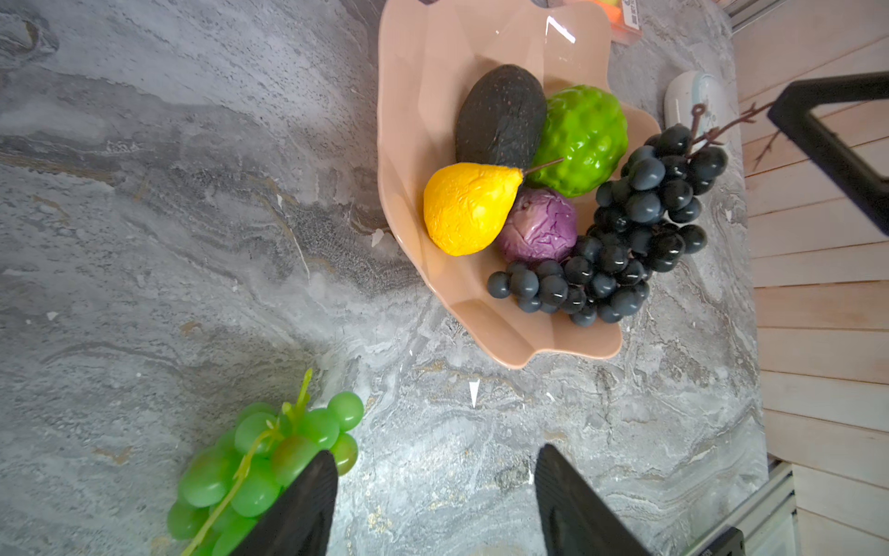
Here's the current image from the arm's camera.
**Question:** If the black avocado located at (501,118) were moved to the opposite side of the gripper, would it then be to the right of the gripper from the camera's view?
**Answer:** no

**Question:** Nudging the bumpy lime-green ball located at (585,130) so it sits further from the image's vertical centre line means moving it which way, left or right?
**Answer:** right

